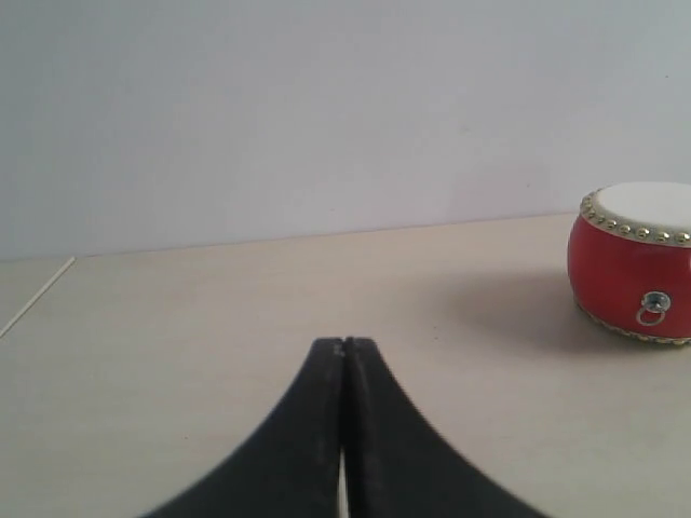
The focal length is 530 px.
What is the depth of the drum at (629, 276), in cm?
44.7
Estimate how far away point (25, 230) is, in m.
0.71
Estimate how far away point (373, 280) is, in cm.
57.1
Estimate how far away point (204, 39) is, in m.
0.60
